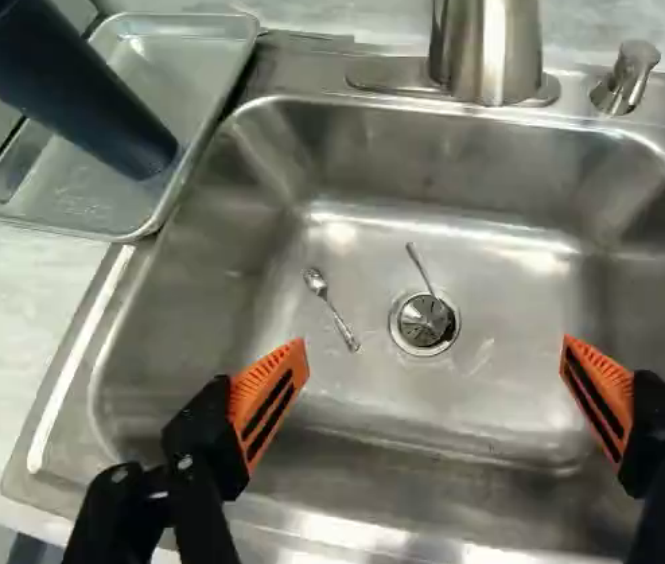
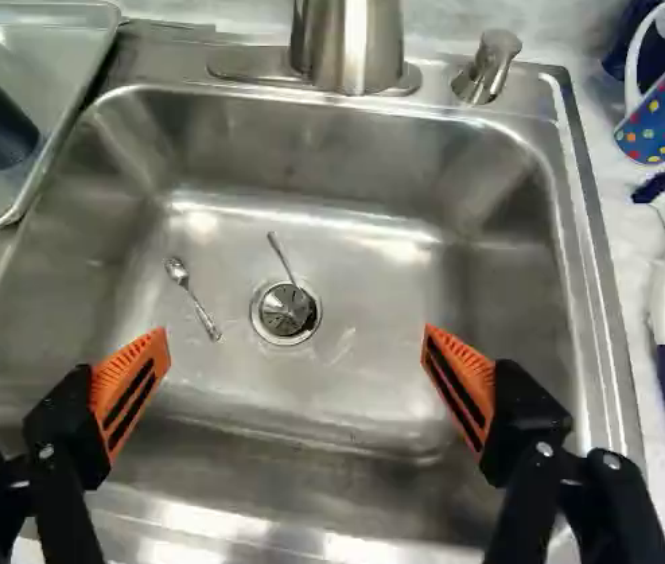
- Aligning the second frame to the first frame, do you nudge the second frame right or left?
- Right.
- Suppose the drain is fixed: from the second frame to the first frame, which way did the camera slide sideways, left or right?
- Left.
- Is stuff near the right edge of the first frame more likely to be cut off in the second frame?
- No.
